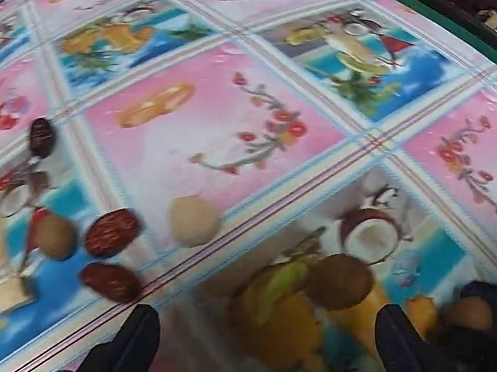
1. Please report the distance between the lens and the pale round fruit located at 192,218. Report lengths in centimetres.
Maybe 15.7 centimetres.
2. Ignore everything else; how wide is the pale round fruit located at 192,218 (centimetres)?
The pale round fruit located at 192,218: about 2.5 centimetres.
